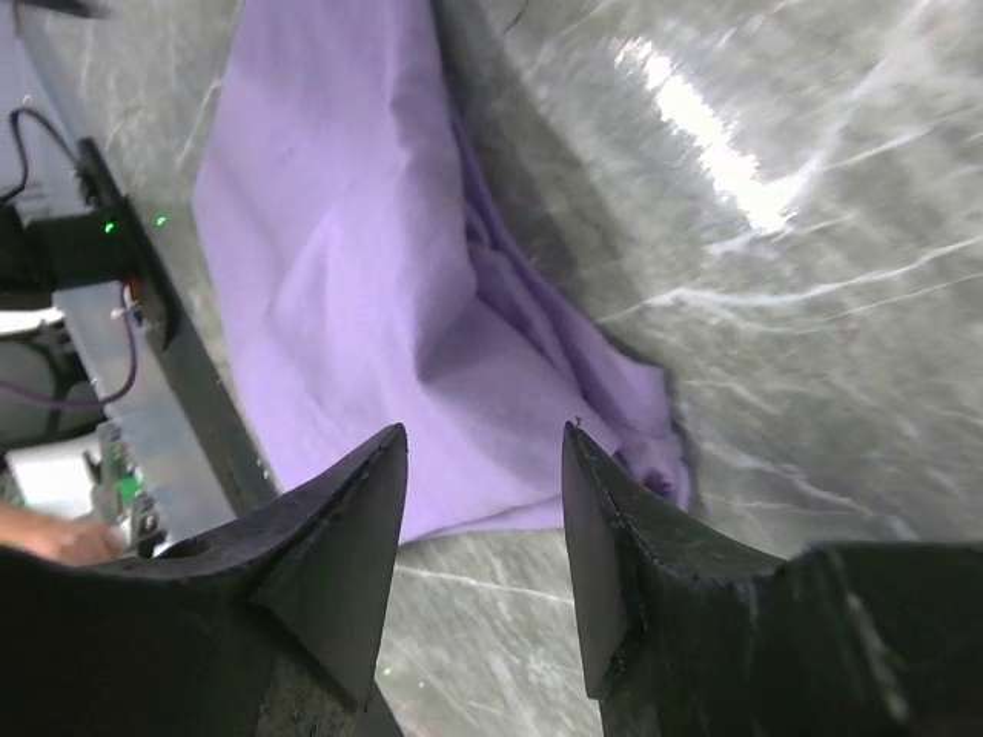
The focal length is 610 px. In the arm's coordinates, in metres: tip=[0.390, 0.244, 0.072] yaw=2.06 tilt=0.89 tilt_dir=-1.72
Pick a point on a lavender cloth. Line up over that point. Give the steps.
Lavender cloth: at (380, 298)
Going straight down, the gripper lands at: (607, 380)
Offset right in the image ≈ -0.050 m
Offset up in the image ≈ 0.025 m
Image right, in the arm's axes = (cos(yaw), sin(yaw)) = (cos(2.06), sin(2.06)) = (-0.470, 0.883)
Image up, in the arm's axes = (-sin(yaw), cos(yaw)) = (-0.883, -0.470)
Move = offset right × image right + offset up × image up = -0.050 × (-0.470, 0.883) + 0.025 × (-0.883, -0.470) = (0.001, -0.056) m
New position = tip + move = (0.390, 0.244) + (0.001, -0.056) = (0.391, 0.188) m
Distance to move = √(0.001² + (-0.056)²) = 0.056 m
Lined up to begin with (within 0.02 m)? 0.056 ≥ 0.02, so no
